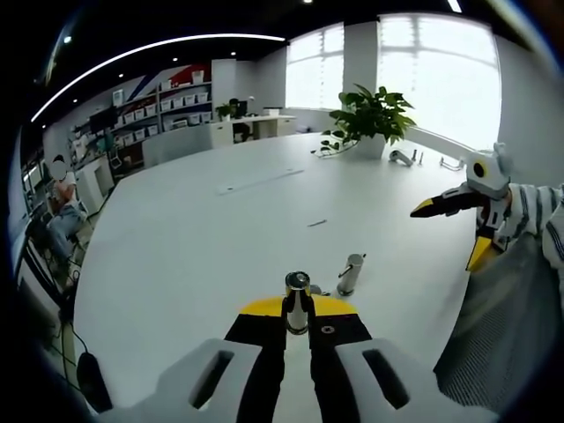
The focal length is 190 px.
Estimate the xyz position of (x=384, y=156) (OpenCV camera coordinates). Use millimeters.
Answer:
(485, -316, 885)

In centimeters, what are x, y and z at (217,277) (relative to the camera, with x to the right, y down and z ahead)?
(-11.7, 9.4, 25.7)

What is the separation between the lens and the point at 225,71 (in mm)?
3834

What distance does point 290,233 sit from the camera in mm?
348

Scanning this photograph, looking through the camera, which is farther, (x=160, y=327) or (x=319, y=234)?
(x=319, y=234)

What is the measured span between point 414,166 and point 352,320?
0.955 metres

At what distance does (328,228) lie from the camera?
36.1 cm

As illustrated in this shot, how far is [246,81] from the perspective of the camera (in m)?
4.333

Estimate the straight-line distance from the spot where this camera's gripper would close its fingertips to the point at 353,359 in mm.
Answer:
71

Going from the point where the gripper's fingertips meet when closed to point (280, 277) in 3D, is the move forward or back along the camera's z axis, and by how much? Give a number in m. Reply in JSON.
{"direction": "forward", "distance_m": 0.149}

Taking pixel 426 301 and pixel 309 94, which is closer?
pixel 426 301

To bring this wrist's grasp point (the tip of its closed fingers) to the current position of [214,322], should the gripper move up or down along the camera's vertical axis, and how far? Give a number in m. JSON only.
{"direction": "down", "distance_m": 0.079}

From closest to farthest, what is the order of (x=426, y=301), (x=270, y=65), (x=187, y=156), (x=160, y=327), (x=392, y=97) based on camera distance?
(x=160, y=327)
(x=426, y=301)
(x=392, y=97)
(x=187, y=156)
(x=270, y=65)

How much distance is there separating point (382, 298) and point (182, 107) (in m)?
5.436

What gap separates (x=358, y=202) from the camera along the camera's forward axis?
1.488 ft

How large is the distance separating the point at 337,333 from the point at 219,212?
39.2cm

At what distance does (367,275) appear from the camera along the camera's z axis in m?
0.264

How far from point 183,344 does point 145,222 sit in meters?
0.345

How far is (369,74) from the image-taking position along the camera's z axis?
196.5 centimetres

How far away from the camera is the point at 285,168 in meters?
0.639

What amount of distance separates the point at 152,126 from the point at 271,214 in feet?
17.288

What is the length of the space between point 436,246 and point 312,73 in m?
3.865

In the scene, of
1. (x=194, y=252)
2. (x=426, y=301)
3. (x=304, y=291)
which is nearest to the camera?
(x=304, y=291)

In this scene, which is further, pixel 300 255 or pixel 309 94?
pixel 309 94

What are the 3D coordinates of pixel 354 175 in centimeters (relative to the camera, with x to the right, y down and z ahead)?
(20.7, -13.5, 60.6)

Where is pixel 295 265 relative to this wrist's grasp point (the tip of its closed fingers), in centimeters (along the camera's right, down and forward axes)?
(-0.1, 2.0, 16.8)

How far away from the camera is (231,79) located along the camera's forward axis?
405.7 cm
